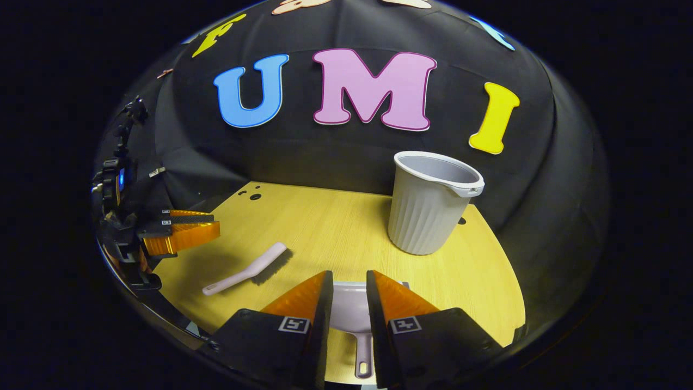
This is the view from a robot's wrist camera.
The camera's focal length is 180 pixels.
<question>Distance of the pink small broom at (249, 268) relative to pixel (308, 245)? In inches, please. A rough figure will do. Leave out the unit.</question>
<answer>7</answer>
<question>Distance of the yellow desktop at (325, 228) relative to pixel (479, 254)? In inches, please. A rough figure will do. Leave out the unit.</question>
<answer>20</answer>
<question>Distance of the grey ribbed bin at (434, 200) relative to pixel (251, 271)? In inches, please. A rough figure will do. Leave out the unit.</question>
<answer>16</answer>
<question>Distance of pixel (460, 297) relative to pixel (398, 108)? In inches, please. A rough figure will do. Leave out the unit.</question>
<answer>23</answer>
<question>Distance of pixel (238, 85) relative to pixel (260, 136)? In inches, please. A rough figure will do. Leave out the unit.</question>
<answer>10</answer>
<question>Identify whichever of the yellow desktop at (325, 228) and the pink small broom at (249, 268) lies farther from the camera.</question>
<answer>yellow desktop</answer>
